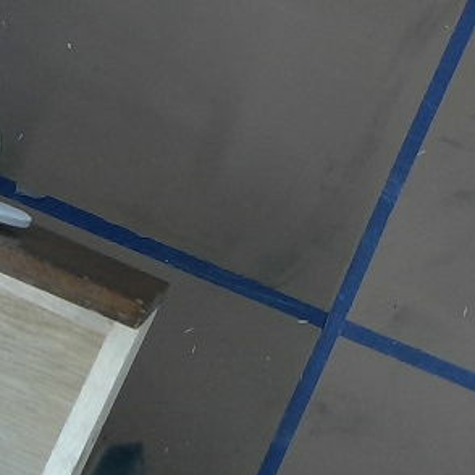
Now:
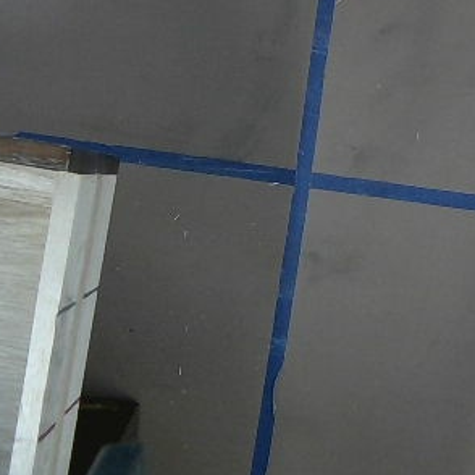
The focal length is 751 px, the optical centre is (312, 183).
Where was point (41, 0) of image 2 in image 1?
[112, 65]
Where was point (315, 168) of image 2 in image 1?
[350, 317]
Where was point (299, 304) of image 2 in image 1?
[293, 455]
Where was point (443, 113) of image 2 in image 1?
out of view
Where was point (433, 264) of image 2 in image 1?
[444, 447]
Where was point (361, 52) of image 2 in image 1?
[430, 210]
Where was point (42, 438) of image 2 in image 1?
out of view
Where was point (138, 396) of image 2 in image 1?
out of view
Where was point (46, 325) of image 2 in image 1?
out of view
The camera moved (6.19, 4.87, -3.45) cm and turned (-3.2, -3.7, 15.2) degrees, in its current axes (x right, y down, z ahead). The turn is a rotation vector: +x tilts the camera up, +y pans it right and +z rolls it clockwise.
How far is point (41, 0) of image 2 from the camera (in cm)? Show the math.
In image 1: (112, 65)
Lens distortion: small
Without the rotation = (112, 65) rotated by (3.2, 3.7, -15.2) degrees = (132, 74)
Parallax in x = 132 - 41 = 91 px
Pixels from centre = 132 - 312 = -180 px
Depth = (focal length * move right - pixels from centre * move ahead) / parallax = (751 * 6.19 - (-180) * (-3.45)) / 91 = (4648.69 - 621) / 91 = 4027.69 / 91 = 44.3 cm
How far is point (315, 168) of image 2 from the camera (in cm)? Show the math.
In image 1: (350, 317)
Lens distortion: small
Without the rotation = (350, 317) rotated by (3.2, 3.7, -15.2) degrees = (426, 254)
Parallax in x = 426 - 315 = 111 px
Pixels from centre = 426 - 312 = 114 px
Depth = (focal length * move right - pixels from centre * move ahead) / parallax = (751 * 6.19 - 114 * (-3.45)) / 111 = (4648.69 - (-393.3)) / 111 = 5041.99 / 111 = 45.4 cm
